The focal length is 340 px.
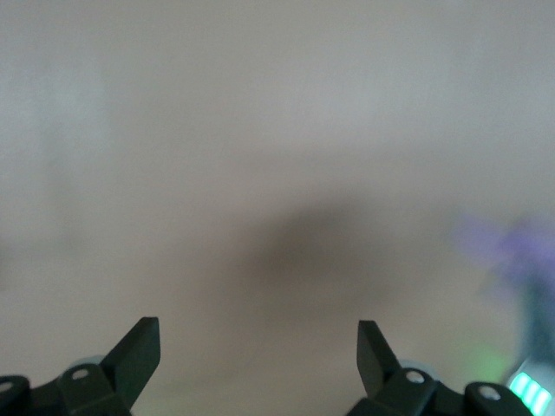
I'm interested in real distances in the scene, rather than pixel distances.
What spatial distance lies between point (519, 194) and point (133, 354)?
2.705 feet

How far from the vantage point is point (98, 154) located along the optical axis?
48.2 cm

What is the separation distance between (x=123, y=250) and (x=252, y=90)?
31.9 centimetres

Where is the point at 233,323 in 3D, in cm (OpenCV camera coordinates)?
(-8.3, 20.1, 60.2)

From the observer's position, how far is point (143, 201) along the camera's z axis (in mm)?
514

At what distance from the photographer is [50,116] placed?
0.456 m

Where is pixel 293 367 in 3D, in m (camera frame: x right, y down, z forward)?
(0.026, 0.308, 0.660)

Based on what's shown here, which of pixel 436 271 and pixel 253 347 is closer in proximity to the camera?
pixel 253 347

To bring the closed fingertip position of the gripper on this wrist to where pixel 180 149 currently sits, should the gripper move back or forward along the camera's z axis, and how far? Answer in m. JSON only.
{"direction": "forward", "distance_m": 0.347}

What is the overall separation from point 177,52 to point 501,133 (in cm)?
62.3

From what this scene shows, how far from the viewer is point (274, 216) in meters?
0.577

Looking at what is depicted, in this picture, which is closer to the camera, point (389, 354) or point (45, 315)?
point (389, 354)

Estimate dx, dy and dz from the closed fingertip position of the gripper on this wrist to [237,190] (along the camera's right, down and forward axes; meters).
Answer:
(-0.060, -0.097, 0.385)

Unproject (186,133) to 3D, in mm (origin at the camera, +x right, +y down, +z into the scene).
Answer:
(-141, -119, 508)

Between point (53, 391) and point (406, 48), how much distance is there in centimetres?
64.3

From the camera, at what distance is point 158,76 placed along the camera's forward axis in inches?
18.90

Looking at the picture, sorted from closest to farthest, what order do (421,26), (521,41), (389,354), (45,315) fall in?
(389,354) < (45,315) < (421,26) < (521,41)

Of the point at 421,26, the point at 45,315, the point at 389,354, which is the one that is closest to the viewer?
the point at 389,354

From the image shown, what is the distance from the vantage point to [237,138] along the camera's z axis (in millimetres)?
530

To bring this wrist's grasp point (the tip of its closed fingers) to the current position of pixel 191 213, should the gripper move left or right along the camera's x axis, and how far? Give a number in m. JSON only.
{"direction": "left", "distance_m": 0.132}

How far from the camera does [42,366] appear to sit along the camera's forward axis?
0.529 m

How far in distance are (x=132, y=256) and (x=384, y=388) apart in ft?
1.646

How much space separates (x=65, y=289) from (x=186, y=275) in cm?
18.0

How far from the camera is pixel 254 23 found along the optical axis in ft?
1.634

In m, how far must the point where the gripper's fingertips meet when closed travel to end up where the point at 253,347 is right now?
0.500

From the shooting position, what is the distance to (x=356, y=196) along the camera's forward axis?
61.0cm

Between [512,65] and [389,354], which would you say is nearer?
[389,354]
